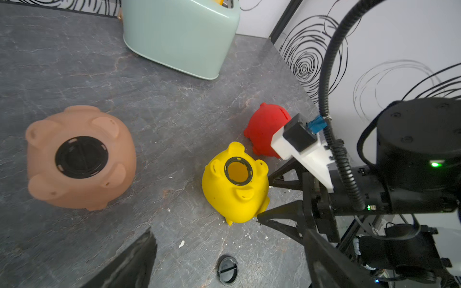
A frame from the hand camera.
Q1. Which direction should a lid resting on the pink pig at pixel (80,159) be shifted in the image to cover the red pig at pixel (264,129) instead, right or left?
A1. Right.

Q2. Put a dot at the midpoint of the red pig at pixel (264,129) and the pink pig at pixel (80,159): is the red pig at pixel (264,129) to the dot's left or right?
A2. Right.

